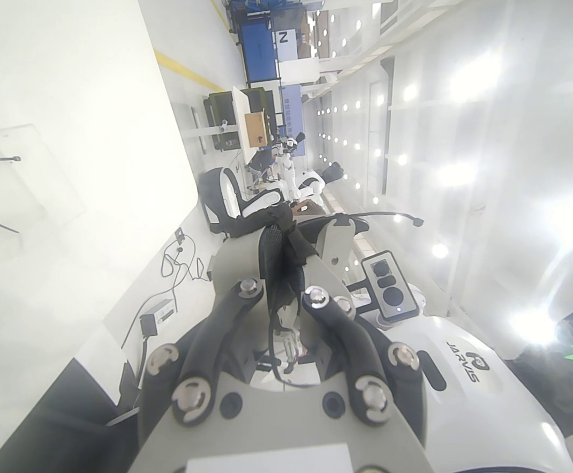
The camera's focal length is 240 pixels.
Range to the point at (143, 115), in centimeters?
about 47.9 centimeters
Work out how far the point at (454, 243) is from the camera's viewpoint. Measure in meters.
about 4.467 meters
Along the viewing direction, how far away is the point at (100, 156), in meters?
about 0.356 meters
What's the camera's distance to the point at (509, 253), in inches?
about 142.0 inches
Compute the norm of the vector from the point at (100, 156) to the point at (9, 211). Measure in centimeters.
about 15.4 centimeters
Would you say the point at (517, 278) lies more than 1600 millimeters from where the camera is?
yes
